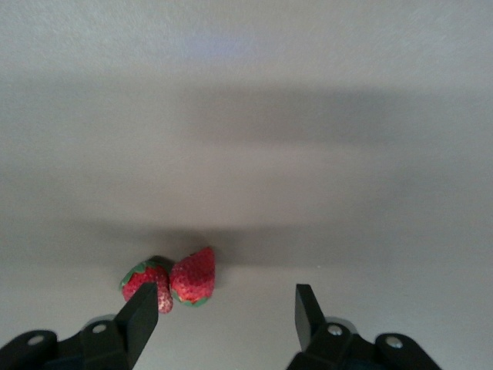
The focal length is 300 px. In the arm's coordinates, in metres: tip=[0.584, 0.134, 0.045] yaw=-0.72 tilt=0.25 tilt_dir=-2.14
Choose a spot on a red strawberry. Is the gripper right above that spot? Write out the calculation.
Red strawberry: pixel (192, 275)
Spot straight below the gripper: (229, 246)
Offset right in the picture ≈ -0.023 m
Offset up in the picture ≈ -0.007 m
Picture right, in the arm's axes = (cos(yaw), sin(yaw)) = (cos(-0.72), sin(-0.72)) = (0.752, -0.659)
Picture up, in the arm's axes = (-sin(yaw), cos(yaw)) = (0.659, 0.752)
Move = offset right · picture right + offset up · picture up = -0.023 · (0.752, -0.659) + (-0.007) · (0.659, 0.752) = (-0.022, 0.010) m
New position = tip + move = (0.584, 0.134) + (-0.022, 0.010) = (0.562, 0.144) m
Distance to move = √((-0.022)² + 0.010²) = 0.024 m
Lined up (within 0.02 m)? 0.024 ≥ 0.02, so no
